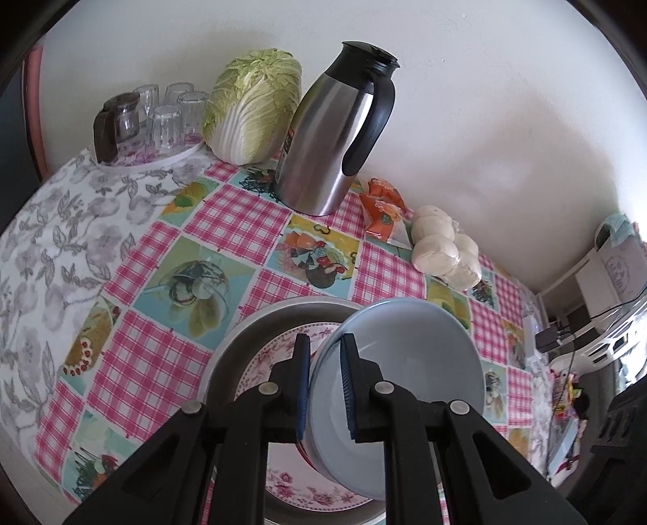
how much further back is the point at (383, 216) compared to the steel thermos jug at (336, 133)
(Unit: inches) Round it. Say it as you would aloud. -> Four inches
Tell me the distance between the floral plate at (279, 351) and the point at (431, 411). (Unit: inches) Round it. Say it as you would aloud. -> Six inches
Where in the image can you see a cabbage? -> (251, 109)
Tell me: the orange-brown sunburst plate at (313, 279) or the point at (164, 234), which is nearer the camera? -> No orange-brown sunburst plate in view
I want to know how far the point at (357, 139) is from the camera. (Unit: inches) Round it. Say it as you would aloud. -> Ten inches
